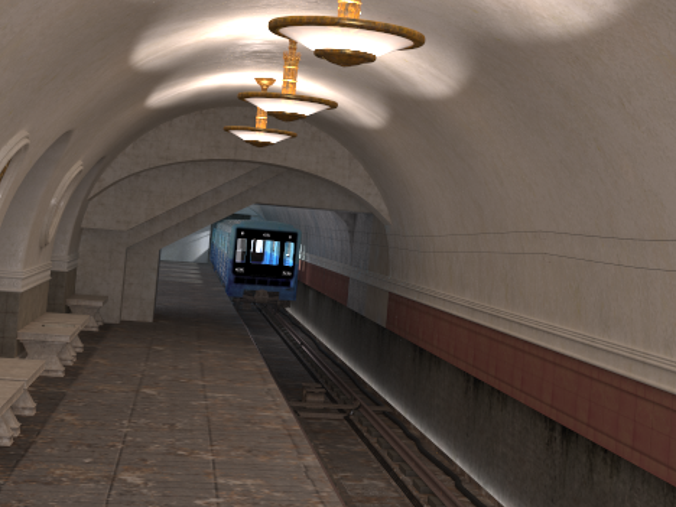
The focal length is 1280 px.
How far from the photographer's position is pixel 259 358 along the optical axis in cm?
1950

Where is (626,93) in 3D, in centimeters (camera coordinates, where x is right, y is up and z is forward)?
(205, 114, 894)

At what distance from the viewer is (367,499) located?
15.5 m

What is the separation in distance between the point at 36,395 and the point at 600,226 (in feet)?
21.3

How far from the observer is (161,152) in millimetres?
22277

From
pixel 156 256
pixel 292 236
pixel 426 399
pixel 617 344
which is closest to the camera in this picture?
pixel 617 344

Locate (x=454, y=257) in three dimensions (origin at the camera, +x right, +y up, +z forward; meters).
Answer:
(1.62, -0.06, 17.82)

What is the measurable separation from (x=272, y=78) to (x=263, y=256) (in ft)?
74.9

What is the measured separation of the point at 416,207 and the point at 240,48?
236 inches

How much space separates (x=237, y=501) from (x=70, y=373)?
23.6ft

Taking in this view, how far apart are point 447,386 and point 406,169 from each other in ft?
10.6

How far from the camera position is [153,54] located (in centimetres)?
1300

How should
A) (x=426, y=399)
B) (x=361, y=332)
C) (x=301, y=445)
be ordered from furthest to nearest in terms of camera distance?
(x=361, y=332)
(x=426, y=399)
(x=301, y=445)

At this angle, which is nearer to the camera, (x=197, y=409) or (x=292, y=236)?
(x=197, y=409)

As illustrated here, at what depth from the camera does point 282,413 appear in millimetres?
14017

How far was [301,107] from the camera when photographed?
41.6 ft

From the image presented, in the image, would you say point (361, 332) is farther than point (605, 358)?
Yes

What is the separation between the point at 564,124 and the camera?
35.2 feet

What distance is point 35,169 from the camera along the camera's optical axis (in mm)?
15278

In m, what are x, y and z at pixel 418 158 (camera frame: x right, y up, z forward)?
(1.10, 1.31, 17.56)

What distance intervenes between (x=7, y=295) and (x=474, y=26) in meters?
7.67

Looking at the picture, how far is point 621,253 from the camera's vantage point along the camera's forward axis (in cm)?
1073

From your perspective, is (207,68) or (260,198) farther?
(260,198)
